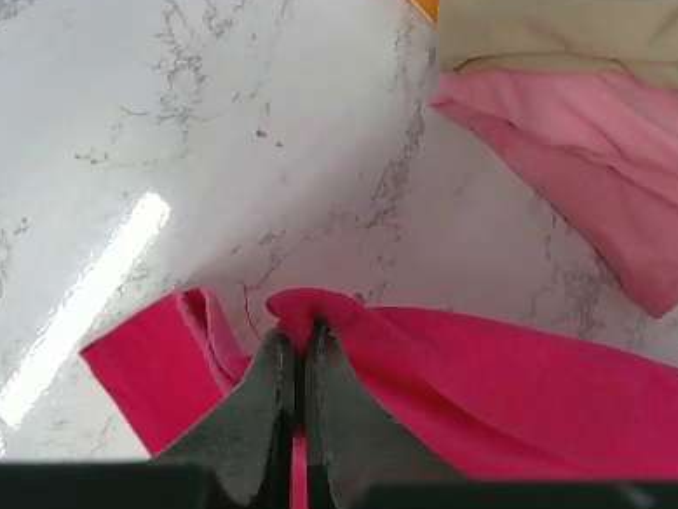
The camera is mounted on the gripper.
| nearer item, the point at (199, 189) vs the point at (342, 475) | the point at (342, 475) |
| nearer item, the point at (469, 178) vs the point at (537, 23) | the point at (537, 23) |
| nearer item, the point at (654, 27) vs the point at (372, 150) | the point at (654, 27) |
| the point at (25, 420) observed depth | 0.42 metres |
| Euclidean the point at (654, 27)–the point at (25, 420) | 0.43 metres |
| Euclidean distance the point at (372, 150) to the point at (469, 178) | 0.07 metres |
